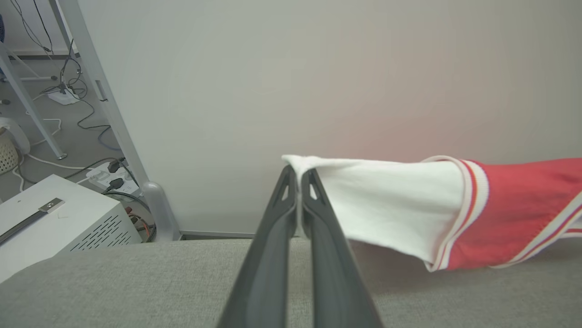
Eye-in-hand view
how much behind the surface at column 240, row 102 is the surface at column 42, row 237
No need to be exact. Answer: Relative to the camera, the surface at column 42, row 237 is deeper than the surface at column 240, row 102 by 69mm.
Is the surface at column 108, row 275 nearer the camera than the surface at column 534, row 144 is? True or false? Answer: true
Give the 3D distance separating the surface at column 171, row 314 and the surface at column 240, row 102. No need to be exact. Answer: The straight-line distance between the surface at column 171, row 314 and the surface at column 240, row 102 is 249mm.
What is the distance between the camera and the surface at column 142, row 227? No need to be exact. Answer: Measured from the camera, the surface at column 142, row 227 is 583mm away.
